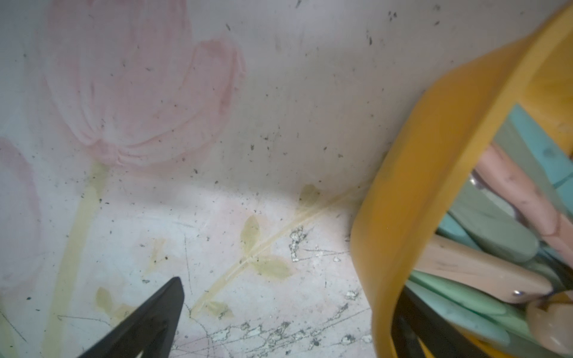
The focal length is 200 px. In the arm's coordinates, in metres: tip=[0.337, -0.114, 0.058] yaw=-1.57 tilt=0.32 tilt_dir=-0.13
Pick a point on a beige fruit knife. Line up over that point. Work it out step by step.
Beige fruit knife: pixel (448, 260)
Going straight down, the gripper lands at: (280, 243)
Gap right in the image ≈ 0.086 m
Gap up in the image ≈ 0.007 m (as if seen from straight overhead; perspective puts the point's pixel below the landing spot)
Image right, in the arm's axes = (cos(yaw), sin(yaw)) = (cos(-1.57), sin(-1.57)) = (0.001, -1.000)
Image up, in the arm's axes = (-sin(yaw), cos(yaw)) = (1.000, 0.001)
Move = gap right × image right + gap up × image up = 0.086 × (0.001, -1.000) + 0.007 × (1.000, 0.001) = (0.007, -0.086) m
New position = tip + move = (0.337, -0.114) + (0.007, -0.086) = (0.344, -0.200) m
Length of the move = √(0.007² + (-0.086)²) = 0.086 m
Lined up before moving (within 0.02 m)? 0.086 ≥ 0.02, so no
